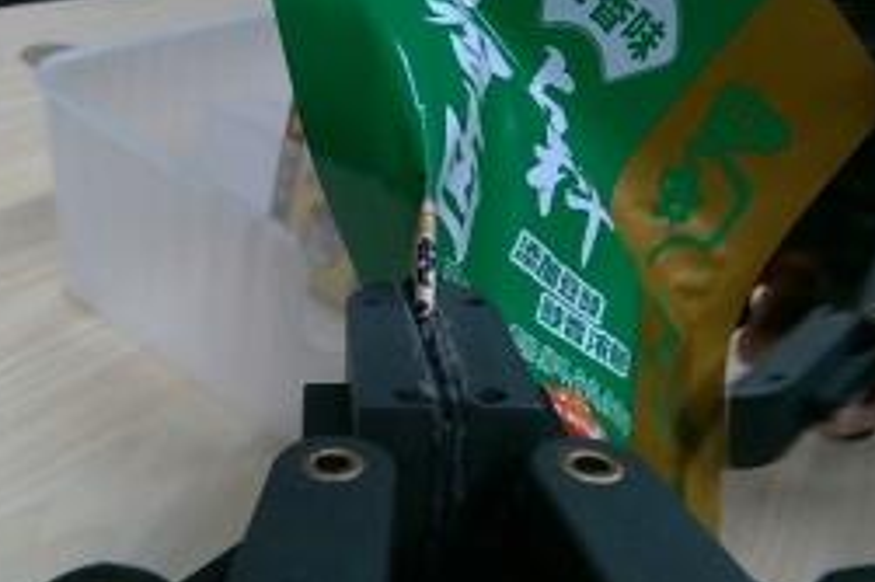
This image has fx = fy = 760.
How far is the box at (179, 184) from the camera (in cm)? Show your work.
Physical size ~ 14.5 cm
Endpoints: (146, 36), (229, 399)
Size in the image = sqrt((229 - 146)**2 + (399 - 36)**2) = 372 px
Distance from the camera = focal length * physical size / size in the image = 760 * 14.5 / 372 = 29.6 cm
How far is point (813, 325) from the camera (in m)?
0.179
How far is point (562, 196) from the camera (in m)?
0.145
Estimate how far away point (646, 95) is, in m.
0.159
